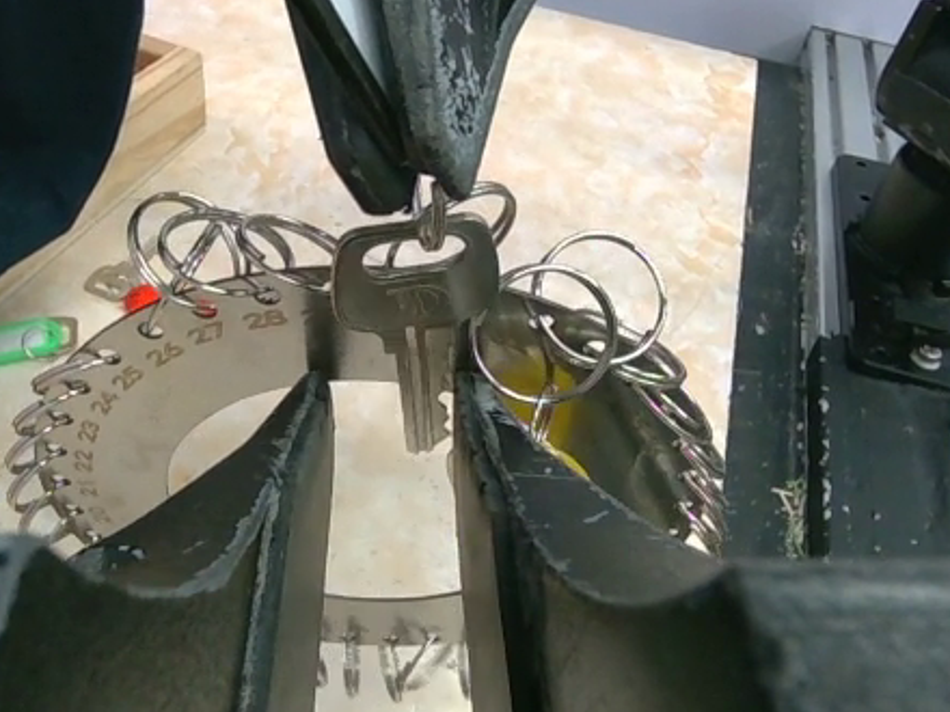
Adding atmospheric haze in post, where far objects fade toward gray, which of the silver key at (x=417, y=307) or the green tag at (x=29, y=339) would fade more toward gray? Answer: The green tag.
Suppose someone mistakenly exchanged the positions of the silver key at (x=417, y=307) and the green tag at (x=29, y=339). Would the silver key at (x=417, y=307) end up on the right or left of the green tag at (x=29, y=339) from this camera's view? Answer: Left.
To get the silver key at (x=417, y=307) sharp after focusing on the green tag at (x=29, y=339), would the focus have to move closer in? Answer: Yes.
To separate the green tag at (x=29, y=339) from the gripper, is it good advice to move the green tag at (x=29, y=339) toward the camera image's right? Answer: No.
